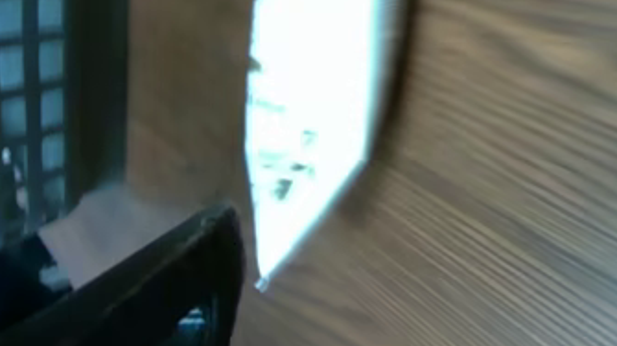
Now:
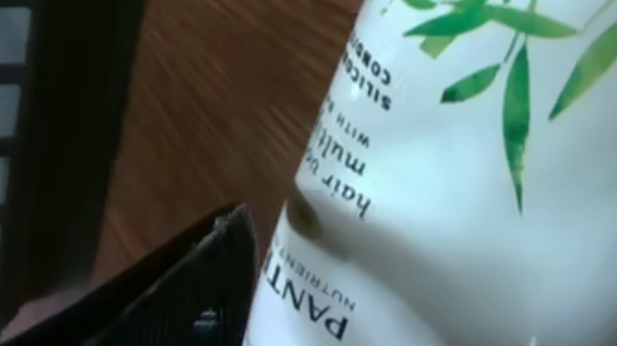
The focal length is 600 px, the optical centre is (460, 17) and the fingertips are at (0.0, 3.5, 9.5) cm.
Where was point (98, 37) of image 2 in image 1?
[105, 6]
